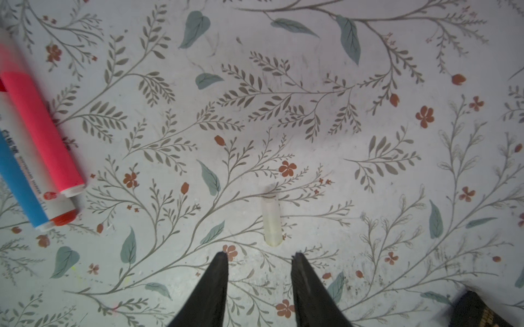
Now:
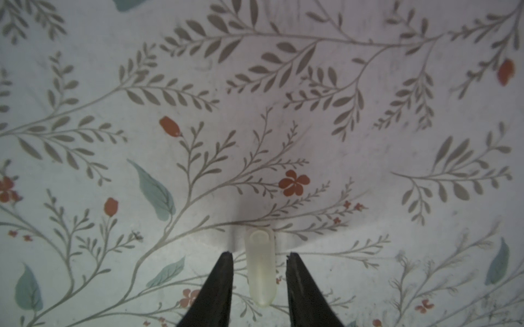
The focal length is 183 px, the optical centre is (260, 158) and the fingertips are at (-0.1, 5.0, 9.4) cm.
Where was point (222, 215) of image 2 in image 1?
[247, 191]
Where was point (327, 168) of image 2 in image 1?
[305, 158]
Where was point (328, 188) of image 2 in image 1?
[308, 170]
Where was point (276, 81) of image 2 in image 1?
[272, 114]
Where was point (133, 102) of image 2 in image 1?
[202, 129]
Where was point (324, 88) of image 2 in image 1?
[298, 115]
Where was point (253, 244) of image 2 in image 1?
[267, 208]
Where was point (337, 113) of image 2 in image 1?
[306, 127]
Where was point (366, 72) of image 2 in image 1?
[318, 106]
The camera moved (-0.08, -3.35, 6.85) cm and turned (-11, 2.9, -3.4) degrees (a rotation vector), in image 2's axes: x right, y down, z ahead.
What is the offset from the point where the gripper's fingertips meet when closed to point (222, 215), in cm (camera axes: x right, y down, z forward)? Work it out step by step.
In image 1: (247, 191)
Lens distortion: small
With the camera's turn undone = (247, 191) rotated by (11, -2.9, 3.4) degrees = (237, 155)
Disparity in y = 155 − 215 = -60 px
Pixels from centre = 155 − 158 = -3 px
Depth = (focal length × move down − pixels from centre × move ahead) / disparity = (183 × (-3.35) − (-3) × 6.85) / (-60) = (-613.05 − (-20.55)) / (-60) = -592.5 / (-60) = 9.9 cm
Right of the camera ≈ -2.1 cm
Down from the camera ≈ 2.9 cm
From the fingertips = (right, down, depth) − fingertips = (-2.1, 2.9, 9.9) − (-0.1, 5.0, 9.4) = (-2.0, -2.1, 0.5) cm
Between the fingers? maybe
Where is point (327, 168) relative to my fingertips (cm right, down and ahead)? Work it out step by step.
In image 1: (305, 158)
Lens distortion: small
With the camera's turn undone = (305, 158) rotated by (11, -2.9, 3.4) degrees = (297, 125)
Disparity in y = 125 − 168 = -43 px
Pixels from centre = 125 − 158 = -33 px
Depth = (focal length × move down − pixels from centre × move ahead) / disparity = (183 × (-3.35) − (-33) × 6.85) / (-43) = (-613.05 − (-226.05)) / (-43) = -387 / (-43) = 9.0 cm
Right of the camera = (x − centre x) × depth / focal length = (327 − 260) × 9.0 / 183 = 3.3 cm
Down from the camera = (y − centre y) × depth / focal length = (168 − 158) × 9.0 / 183 = 0.5 cm
From the fingertips = (right, down, depth) − fingertips = (3.3, 0.5, 9.0) − (-0.1, 5.0, 9.4) = (3.4, -4.5, -0.4) cm
Between the fingers? no
